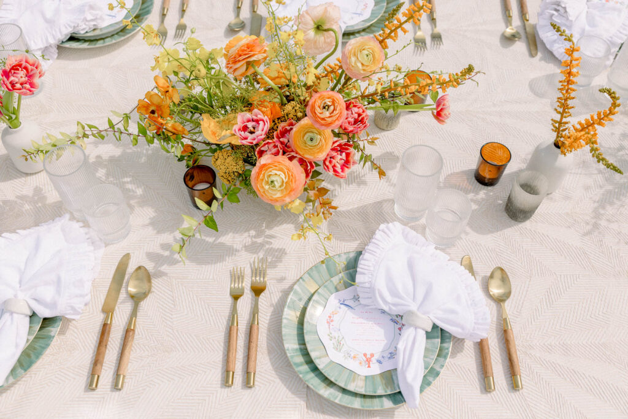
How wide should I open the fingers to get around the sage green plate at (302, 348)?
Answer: 24.5 cm
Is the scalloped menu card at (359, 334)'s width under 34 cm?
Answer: yes
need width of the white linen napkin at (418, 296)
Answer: 17.2 cm
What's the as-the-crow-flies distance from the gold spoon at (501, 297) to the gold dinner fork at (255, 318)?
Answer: 40.6 cm
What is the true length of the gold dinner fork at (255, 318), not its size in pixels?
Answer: 20.7 cm
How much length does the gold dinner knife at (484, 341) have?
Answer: 21.4 cm
